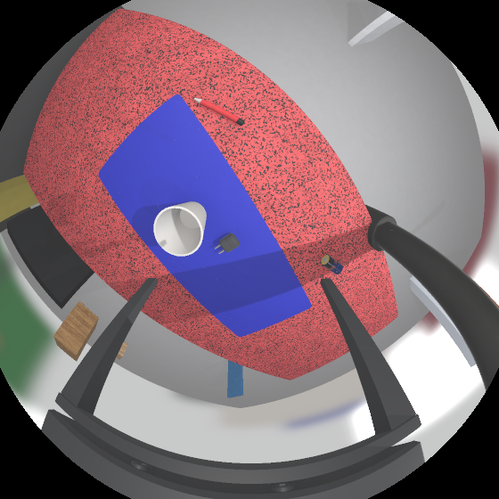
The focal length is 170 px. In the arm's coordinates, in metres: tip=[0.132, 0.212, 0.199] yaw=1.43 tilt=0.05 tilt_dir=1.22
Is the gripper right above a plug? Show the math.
Plug: pixel (228, 243)
Spot straight below the gripper: (239, 205)
Gap right in the picture ≈ -0.021 m
Gap up in the picture ≈ -0.064 m
Picture right, in the arm's axes = (cos(yaw), sin(yaw)) = (cos(1.43), sin(1.43)) = (0.140, 0.990)
Picture up, in the arm's axes = (-sin(yaw), cos(yaw)) = (-0.990, 0.140)
Move = gap right * picture right + gap up * picture up = -0.021 * (0.140, 0.990) + (-0.064) * (-0.990, 0.140) = (0.060, -0.030) m
New position = tip + move = (0.132, 0.212) + (0.060, -0.030) = (0.192, 0.182) m
Length of the move = sqrt(0.060^2 + (-0.030)^2) = 0.067 m
Lined up (within 0.02 m)? 0.067 >= 0.02, so no
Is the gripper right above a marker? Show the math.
Marker: pixel (220, 110)
Spot straight below the gripper: (239, 205)
Gap right in the picture ≈ -0.028 m
Gap up in the picture ≈ 0.167 m
Picture right, in the arm's axes = (cos(yaw), sin(yaw)) = (cos(1.43), sin(1.43)) = (0.140, 0.990)
Picture up, in the arm's axes = (-sin(yaw), cos(yaw)) = (-0.990, 0.140)
Move = gap right * picture right + gap up * picture up = -0.028 * (0.140, 0.990) + 0.167 * (-0.990, 0.140) = (-0.169, -0.004) m
New position = tip + move = (0.132, 0.212) + (-0.169, -0.004) = (-0.037, 0.208) m
Length of the move = sqrt((-0.169)^2 + (-0.004)^2) = 0.169 m
Lined up (within 0.02 m)? 0.169 >= 0.02, so no
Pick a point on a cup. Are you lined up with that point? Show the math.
Cup: pixel (180, 228)
Spot straight below the gripper: (239, 205)
Gap right in the picture ≈ -0.107 m
Gap up in the picture ≈ -0.030 m
Picture right, in the arm's axes = (cos(yaw), sin(yaw)) = (cos(1.43), sin(1.43)) = (0.140, 0.990)
Picture up, in the arm's axes = (-sin(yaw), cos(yaw)) = (-0.990, 0.140)
Move = gap right * picture right + gap up * picture up = -0.107 * (0.140, 0.990) + (-0.030) * (-0.990, 0.140) = (0.015, -0.110) m
New position = tip + move = (0.132, 0.212) + (0.015, -0.110) = (0.147, 0.102) m
Length of the move = sqrt(0.015^2 + (-0.110)^2) = 0.111 m
Lined up (within 0.02 m)? 0.111 >= 0.02, so no
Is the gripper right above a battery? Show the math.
Battery: pixel (331, 264)
Spot straight below the gripper: (239, 205)
Gap right in the picture ≈ 0.188 m
Gap up in the picture ≈ -0.115 m
Picture right, in the arm's axes = (cos(yaw), sin(yaw)) = (cos(1.43), sin(1.43)) = (0.140, 0.990)
Picture up, in the arm's axes = (-sin(yaw), cos(yaw)) = (-0.990, 0.140)
Move = gap right * picture right + gap up * picture up = 0.188 * (0.140, 0.990) + (-0.115) * (-0.990, 0.140) = (0.140, 0.170) m
New position = tip + move = (0.132, 0.212) + (0.140, 0.170) = (0.272, 0.382) m
Length of the move = sqrt(0.140^2 + 0.170^2) = 0.220 m
Lined up (within 0.02 m)? 0.220 >= 0.02, so no
